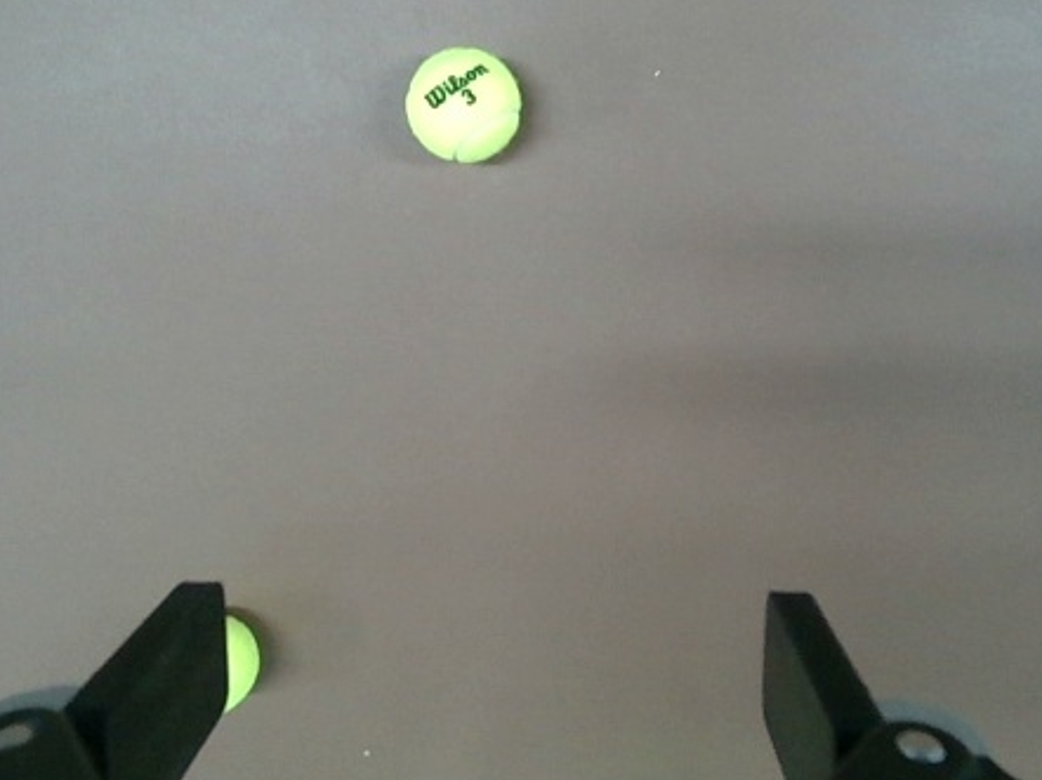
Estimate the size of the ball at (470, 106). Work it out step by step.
Actual size ≈ 7.0 cm
Edge pixels: (404, 106), (522, 106)
Apparent size = 522 − 404 = 118 px
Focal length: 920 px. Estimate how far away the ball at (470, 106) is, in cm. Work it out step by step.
Depth = focal length × actual size / apparent size = 920 × 7.0 / 118 = 54.6 cm
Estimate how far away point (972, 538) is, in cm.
64.1
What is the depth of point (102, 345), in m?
0.622
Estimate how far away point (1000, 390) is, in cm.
62.1
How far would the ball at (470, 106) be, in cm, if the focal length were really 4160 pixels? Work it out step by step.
Depth = focal length × actual size / apparent size = 4160 × 7.0 / 118 = 246.8 cm
